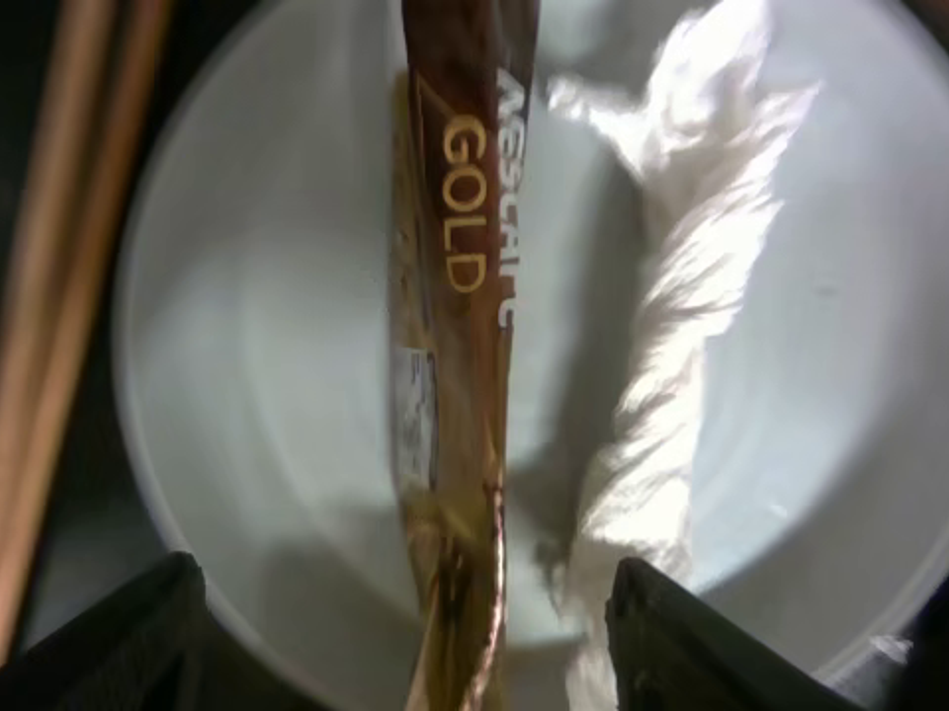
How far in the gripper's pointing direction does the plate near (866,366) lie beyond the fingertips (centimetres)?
Around 6.5 cm forward.
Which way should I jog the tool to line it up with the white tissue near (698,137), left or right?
Going by the photo, right.
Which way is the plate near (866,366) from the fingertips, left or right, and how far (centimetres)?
Probably 11.0 cm to the right.
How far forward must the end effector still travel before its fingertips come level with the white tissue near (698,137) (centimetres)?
8.3 cm along the approach axis.
